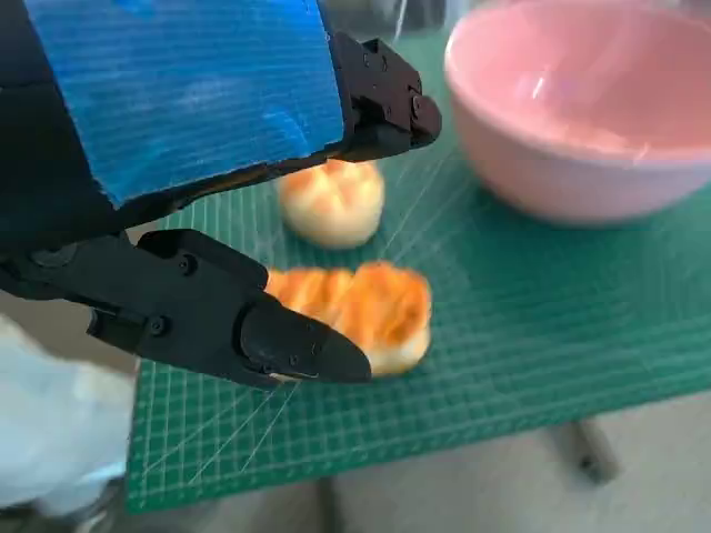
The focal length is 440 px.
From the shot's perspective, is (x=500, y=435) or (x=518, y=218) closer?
(x=500, y=435)

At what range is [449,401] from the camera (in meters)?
0.244

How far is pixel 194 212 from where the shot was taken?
0.342 meters

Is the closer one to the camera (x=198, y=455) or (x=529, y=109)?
(x=198, y=455)

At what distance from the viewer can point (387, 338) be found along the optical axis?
8.39 inches

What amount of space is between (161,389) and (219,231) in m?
0.124

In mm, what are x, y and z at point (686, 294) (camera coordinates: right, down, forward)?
(212, 16, 275)

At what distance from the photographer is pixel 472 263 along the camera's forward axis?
0.300 meters

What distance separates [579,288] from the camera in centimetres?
28.3

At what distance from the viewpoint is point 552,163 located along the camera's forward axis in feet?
0.768

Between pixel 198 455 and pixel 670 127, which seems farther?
pixel 670 127

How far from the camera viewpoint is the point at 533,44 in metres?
0.346

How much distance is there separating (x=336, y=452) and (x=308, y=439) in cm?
1.7

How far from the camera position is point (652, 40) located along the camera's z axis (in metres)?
0.323

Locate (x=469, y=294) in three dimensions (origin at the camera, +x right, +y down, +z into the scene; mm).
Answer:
(75, 17, 285)

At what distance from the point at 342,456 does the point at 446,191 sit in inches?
8.35

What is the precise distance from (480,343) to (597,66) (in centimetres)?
25.8

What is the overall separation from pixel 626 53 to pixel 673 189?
17.0cm

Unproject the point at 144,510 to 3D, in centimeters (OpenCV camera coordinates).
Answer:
(-10.5, 12.1, 21.7)

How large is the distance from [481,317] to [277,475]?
0.151 m

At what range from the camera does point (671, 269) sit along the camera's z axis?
0.287 metres
